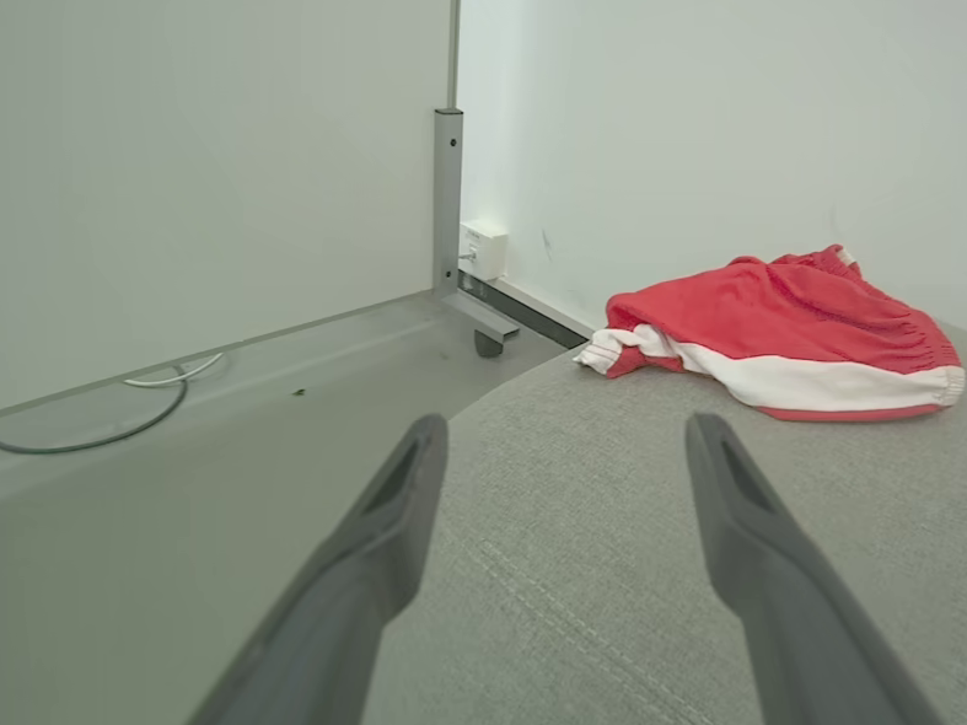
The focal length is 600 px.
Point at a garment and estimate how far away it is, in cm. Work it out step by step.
Location: (786, 337)
Endpoints: (603, 328), (947, 335)
Size in the image = √((947 - 603)² + (335 - 328)²) = 344 px
Physical size ≈ 21.5 cm
Depth = focal length · physical size / size in the image = 600 · 21.5 / 344 = 37.5 cm
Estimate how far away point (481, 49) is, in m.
0.96
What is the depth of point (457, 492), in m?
0.32
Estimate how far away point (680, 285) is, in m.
0.44
